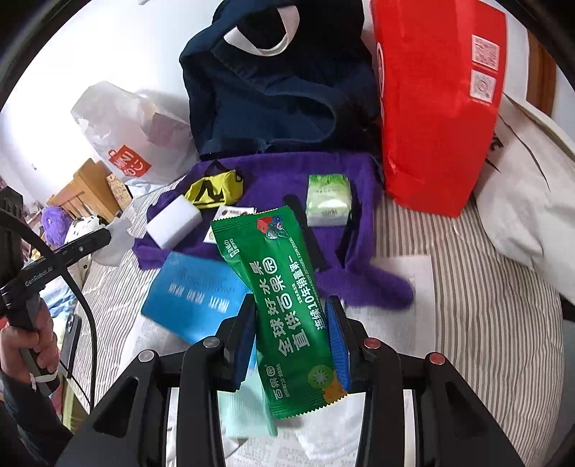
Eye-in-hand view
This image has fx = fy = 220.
distance from camera to the spot at (351,324) (cm)? Roughly is fine. Use a full sentence.
The camera is separated from the spot at (351,324) by 9 cm.
Depth estimate for the green packet at (283,305), please. In cm, please. Roughly is fine. Use a full sentence.
From the lens, the green packet at (283,305) is about 11 cm away.
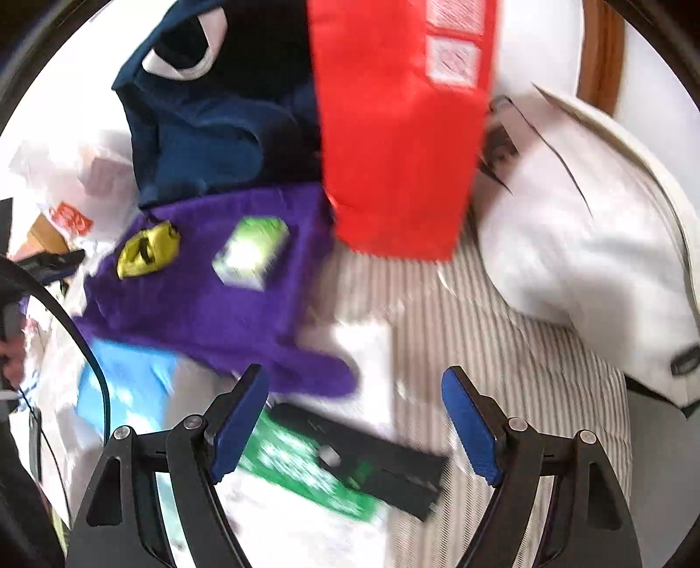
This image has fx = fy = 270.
distance from camera to the flat green-and-black printed card at (341,463) (cm)? Roughly is fine. Use a full sentence.
The camera is separated from the flat green-and-black printed card at (341,463) by 16 cm.
Depth estimate for the spot at (139,363), please. In cm, please. Roughly is fine. Use a full sentence.
From the lens, the spot at (139,363) is about 16 cm away.
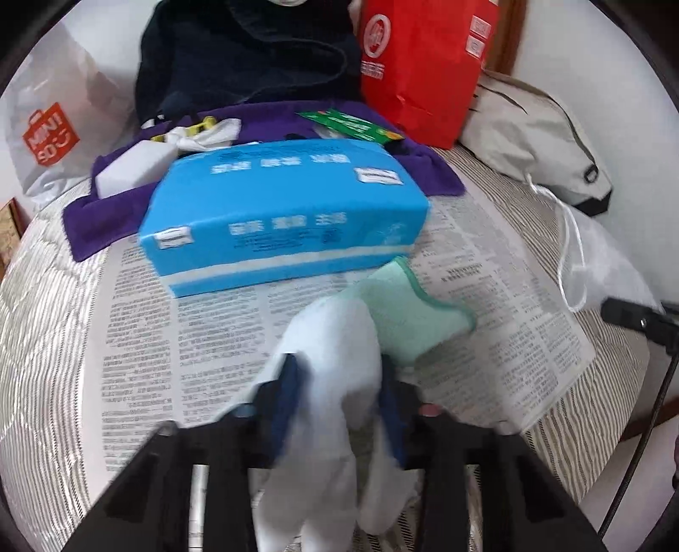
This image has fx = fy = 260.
distance from camera to the spot at (344,100) (cm)? Roughly is fine. Use a full sentence.
The camera is separated from the spot at (344,100) by 31 cm.
Depth estimate for the newspaper at (221,340), please. In cm, please. Roughly is fine. Use a full sentence.
From the lens, the newspaper at (221,340) is about 14 cm away.
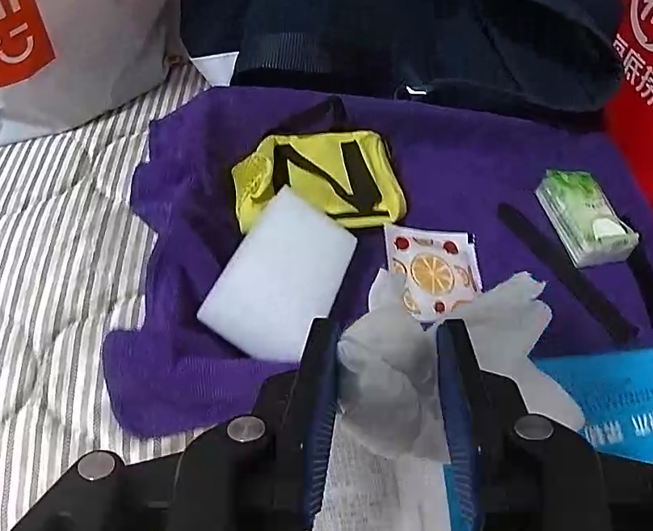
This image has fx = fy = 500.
distance from camera to the crumpled white glove at (394,373) (cm)? Roughly is fine. Use a full sentence.
The camera is separated from the crumpled white glove at (394,373) by 11 cm.
Depth estimate for the spot at (40,415), please. In cm, please. Roughly is fine. Use a full sentence.
From the lens, the spot at (40,415) is about 22 cm away.
